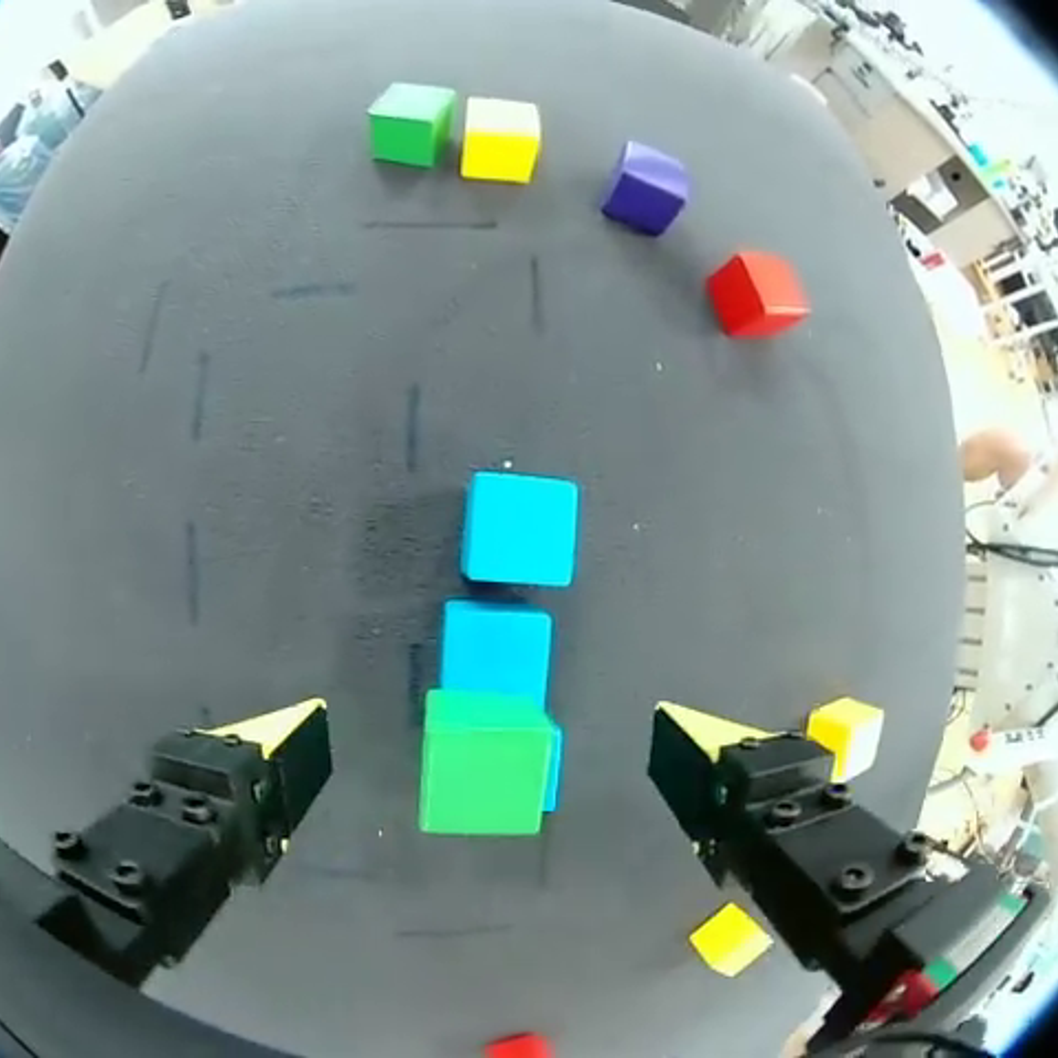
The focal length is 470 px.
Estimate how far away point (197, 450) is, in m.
0.146
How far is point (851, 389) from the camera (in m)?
0.186
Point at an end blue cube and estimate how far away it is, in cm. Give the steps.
Pixel: (497, 651)
Edge pixels: (441, 645), (550, 658)
Span in pixels = √((550 - 441)² + (658 - 645)²) = 110 px
Real span ≈ 3.1 cm
Depth = focal length × real span / span in pixels = 470 × 3.1 / 110 = 13.2 cm
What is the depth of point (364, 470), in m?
0.154
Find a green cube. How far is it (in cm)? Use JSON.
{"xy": [488, 759], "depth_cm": 9.9}
